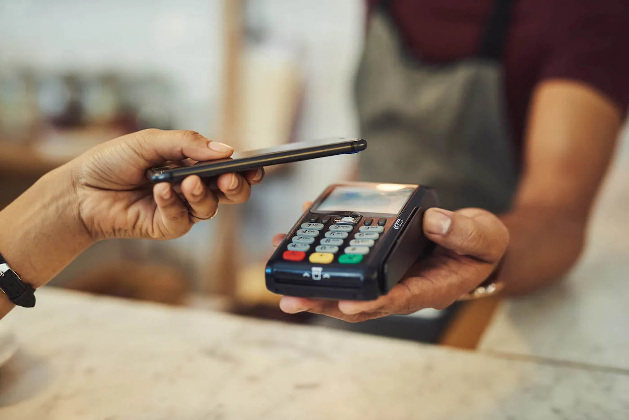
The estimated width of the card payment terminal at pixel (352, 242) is 74mm.
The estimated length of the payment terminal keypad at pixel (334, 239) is 62mm.
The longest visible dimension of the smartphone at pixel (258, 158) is 138mm.
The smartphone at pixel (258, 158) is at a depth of 494mm.
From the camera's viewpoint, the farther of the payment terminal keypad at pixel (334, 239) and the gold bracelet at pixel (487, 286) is the gold bracelet.
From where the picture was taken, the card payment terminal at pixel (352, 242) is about 491mm away.
